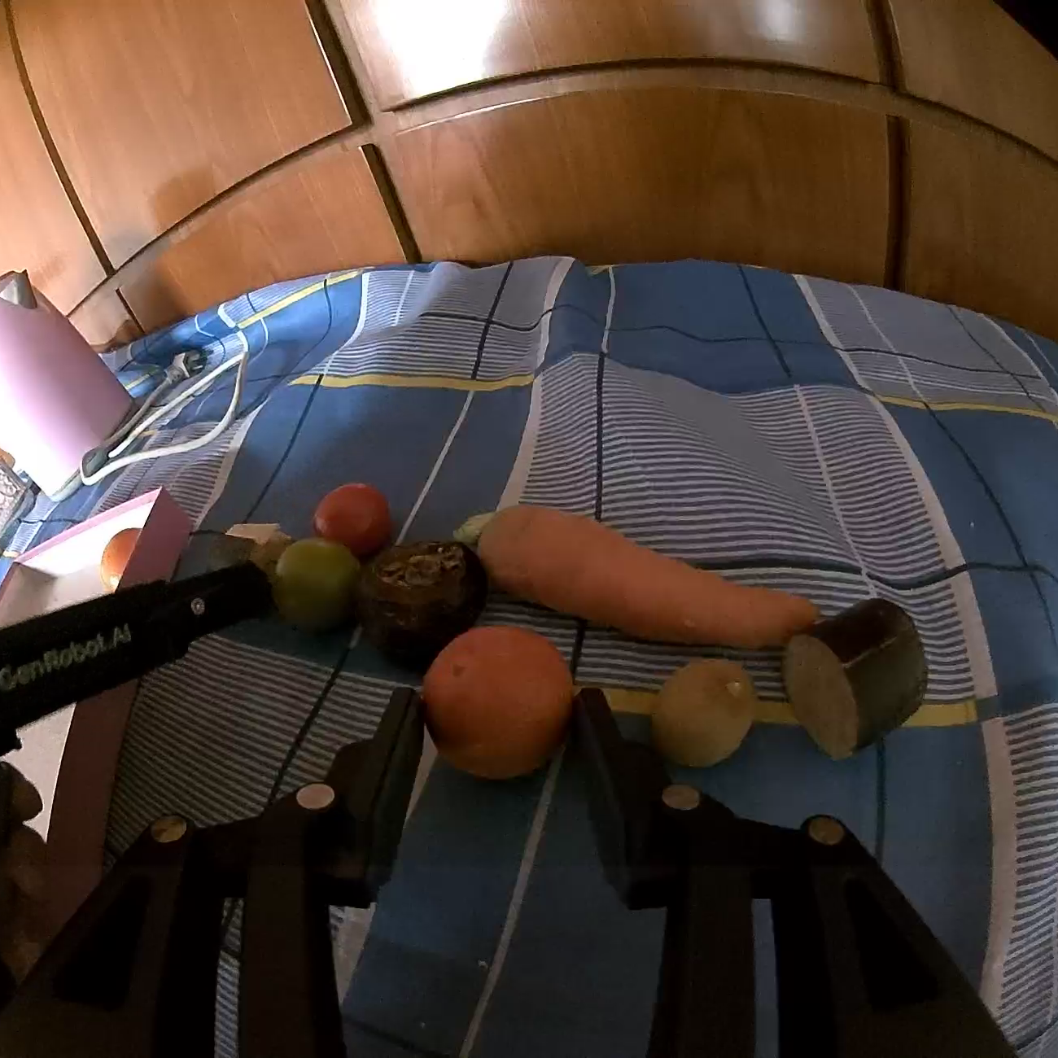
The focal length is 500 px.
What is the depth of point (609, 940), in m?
0.091
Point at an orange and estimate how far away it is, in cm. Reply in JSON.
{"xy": [497, 702], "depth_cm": 10.8}
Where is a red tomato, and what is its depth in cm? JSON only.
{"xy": [353, 519], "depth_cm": 17.8}
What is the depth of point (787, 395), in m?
0.187
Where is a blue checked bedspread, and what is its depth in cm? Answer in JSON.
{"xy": [711, 456], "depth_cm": 17.3}
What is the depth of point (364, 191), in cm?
30.5
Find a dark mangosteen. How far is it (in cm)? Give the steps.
Location: (422, 595)
Opposite edges: (369, 640), (469, 548)
Size in pixels = sqrt((469 - 369)^2 + (640 - 548)^2) = 136 px
Real size ≈ 4.2 cm
Depth = focal length * real size / size in pixels = 500 * 4.2 / 136 = 15.4 cm
